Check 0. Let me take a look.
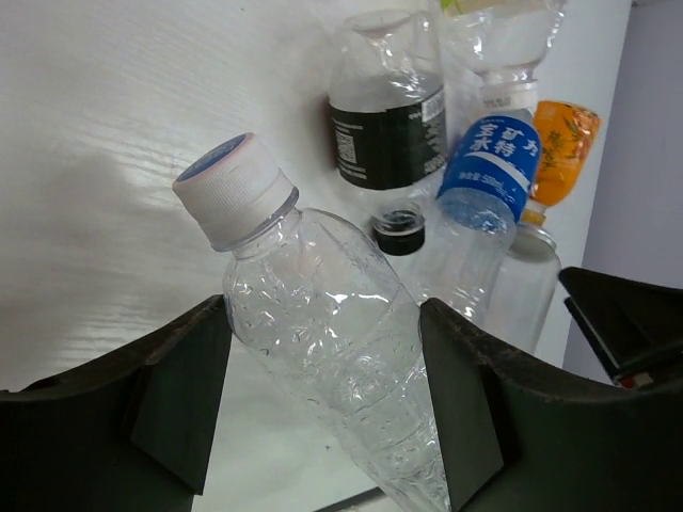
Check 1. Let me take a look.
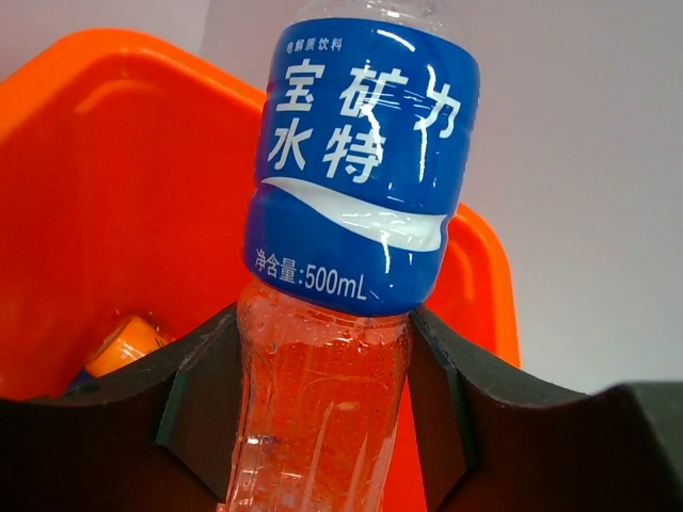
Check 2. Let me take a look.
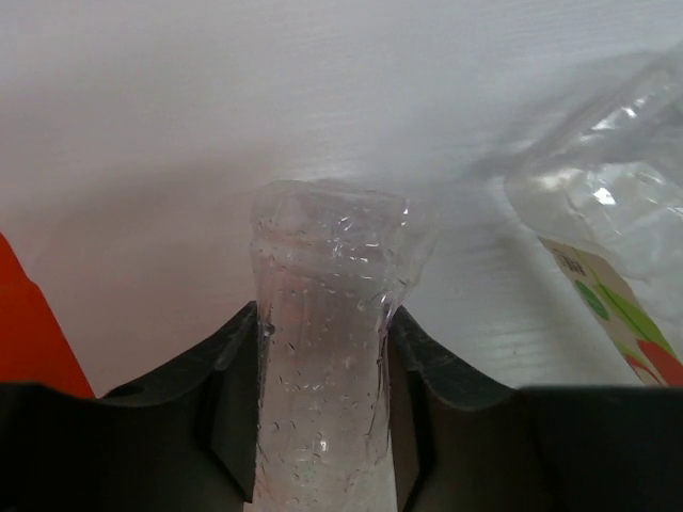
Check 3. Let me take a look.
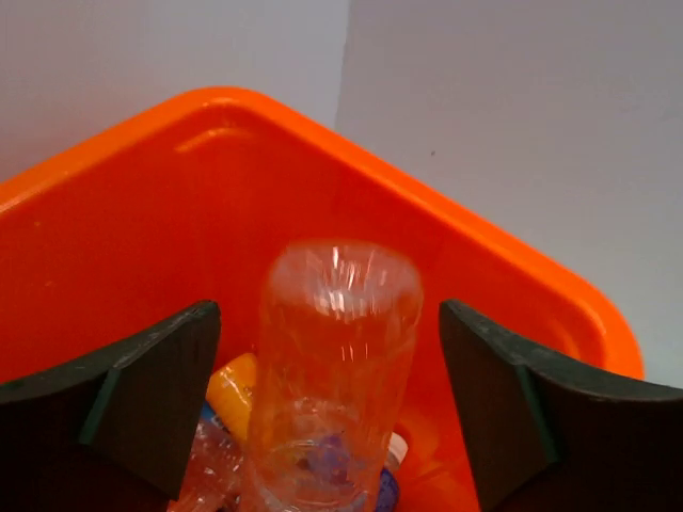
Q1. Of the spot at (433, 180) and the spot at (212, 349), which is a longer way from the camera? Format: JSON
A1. {"estimate": "spot at (433, 180)"}

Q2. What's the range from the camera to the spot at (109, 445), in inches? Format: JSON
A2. {"estimate_in": 3.2}

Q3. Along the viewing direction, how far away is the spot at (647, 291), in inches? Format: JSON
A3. {"estimate_in": 18.7}

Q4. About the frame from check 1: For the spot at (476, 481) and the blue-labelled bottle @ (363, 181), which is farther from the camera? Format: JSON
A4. {"estimate": "blue-labelled bottle @ (363, 181)"}

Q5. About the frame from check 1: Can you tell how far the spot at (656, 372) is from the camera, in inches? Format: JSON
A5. {"estimate_in": 23.6}

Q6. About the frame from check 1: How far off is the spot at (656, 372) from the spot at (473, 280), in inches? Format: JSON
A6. {"estimate_in": 19.9}

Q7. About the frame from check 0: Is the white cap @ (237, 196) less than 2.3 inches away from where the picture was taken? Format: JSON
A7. {"estimate": false}

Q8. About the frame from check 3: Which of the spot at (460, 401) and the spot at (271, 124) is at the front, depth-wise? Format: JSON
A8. {"estimate": "spot at (460, 401)"}

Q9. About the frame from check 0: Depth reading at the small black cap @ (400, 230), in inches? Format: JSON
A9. {"estimate_in": 10.2}

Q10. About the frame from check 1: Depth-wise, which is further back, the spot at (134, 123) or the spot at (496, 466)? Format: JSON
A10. {"estimate": "spot at (134, 123)"}

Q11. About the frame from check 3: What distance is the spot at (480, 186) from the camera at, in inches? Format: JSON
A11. {"estimate_in": 20.1}

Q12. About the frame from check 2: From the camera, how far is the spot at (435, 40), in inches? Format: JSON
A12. {"estimate_in": 6.0}

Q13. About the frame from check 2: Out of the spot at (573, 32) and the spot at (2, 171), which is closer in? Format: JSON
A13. {"estimate": "spot at (573, 32)"}

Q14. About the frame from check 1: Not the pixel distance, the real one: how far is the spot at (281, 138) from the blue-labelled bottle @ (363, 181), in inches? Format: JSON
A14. {"estimate_in": 1.0}

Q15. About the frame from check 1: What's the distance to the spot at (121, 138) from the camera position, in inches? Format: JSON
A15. {"estimate_in": 10.0}

